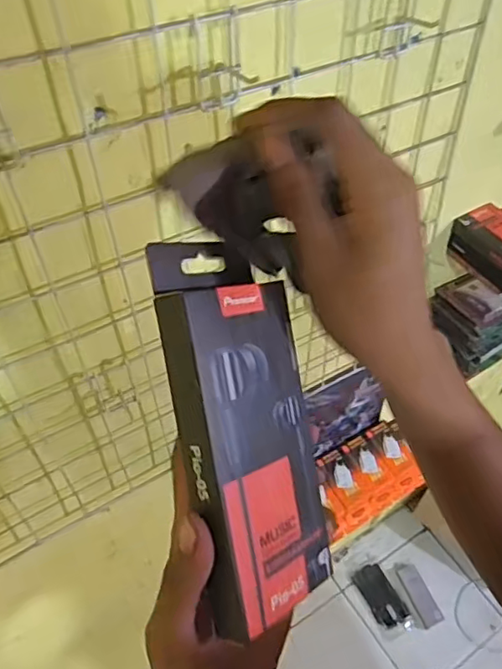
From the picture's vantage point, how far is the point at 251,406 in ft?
0.891

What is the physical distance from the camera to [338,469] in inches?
39.18

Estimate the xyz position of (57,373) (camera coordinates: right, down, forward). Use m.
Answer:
(-0.176, 0.037, 0.560)

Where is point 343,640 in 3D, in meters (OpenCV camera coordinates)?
(0.232, 0.759, 1.407)

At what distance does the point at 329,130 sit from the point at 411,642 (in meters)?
1.460

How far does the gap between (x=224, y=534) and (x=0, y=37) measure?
1.013 feet

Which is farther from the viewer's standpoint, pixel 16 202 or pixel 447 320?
pixel 447 320

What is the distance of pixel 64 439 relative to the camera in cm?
62.6

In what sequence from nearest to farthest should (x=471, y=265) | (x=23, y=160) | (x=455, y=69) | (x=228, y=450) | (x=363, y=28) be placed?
1. (x=228, y=450)
2. (x=23, y=160)
3. (x=363, y=28)
4. (x=455, y=69)
5. (x=471, y=265)

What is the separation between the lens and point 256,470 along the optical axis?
0.887 feet

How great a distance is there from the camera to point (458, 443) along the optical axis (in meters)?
0.322

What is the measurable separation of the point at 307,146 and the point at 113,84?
0.214m

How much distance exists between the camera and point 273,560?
27.3 cm

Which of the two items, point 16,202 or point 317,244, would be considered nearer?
point 317,244

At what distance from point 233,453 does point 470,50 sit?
51.2 centimetres

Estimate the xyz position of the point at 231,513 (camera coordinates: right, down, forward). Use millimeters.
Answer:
(-7, 80, 258)

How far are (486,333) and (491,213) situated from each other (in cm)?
18.0

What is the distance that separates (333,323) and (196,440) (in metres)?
0.092

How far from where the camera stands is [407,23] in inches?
19.71

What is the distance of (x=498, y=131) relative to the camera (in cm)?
69.9

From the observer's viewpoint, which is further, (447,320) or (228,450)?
(447,320)

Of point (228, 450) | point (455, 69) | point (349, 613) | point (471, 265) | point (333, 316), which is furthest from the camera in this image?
point (349, 613)

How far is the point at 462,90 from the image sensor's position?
60.2 centimetres
